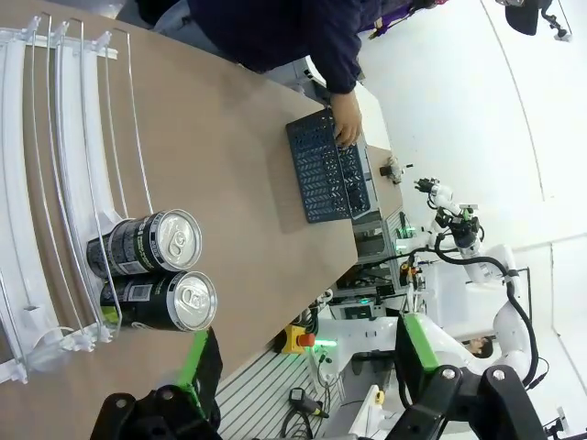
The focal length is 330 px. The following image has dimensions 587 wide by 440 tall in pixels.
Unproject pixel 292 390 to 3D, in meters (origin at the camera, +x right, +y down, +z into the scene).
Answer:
(-0.022, 0.460, 0.920)

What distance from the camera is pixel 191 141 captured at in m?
0.527

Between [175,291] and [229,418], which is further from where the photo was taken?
[229,418]

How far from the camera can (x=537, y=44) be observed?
10.750 feet

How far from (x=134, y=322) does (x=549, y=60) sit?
17.618ft

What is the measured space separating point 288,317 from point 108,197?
47.0 centimetres

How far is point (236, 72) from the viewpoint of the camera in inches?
26.72

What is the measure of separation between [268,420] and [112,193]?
0.710 meters

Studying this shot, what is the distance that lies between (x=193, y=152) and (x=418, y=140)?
14.204 feet

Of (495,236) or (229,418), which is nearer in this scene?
(229,418)

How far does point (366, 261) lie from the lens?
113.36 inches

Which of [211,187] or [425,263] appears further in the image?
[425,263]

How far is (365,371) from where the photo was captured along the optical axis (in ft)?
12.495

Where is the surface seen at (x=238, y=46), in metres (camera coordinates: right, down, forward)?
(-0.141, -0.438, 0.667)

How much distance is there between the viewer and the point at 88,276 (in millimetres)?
322

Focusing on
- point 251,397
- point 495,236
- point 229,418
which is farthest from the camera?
point 495,236

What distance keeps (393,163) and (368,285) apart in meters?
1.179

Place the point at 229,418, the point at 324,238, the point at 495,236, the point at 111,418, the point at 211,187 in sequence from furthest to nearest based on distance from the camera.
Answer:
1. the point at 495,236
2. the point at 324,238
3. the point at 229,418
4. the point at 211,187
5. the point at 111,418

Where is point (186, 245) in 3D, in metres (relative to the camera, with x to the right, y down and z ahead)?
(-0.103, 0.007, 0.292)

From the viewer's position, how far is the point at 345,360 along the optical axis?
1052 mm

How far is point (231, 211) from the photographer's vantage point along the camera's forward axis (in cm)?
59.9

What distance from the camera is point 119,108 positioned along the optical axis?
0.395 meters

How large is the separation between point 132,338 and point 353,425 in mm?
1008
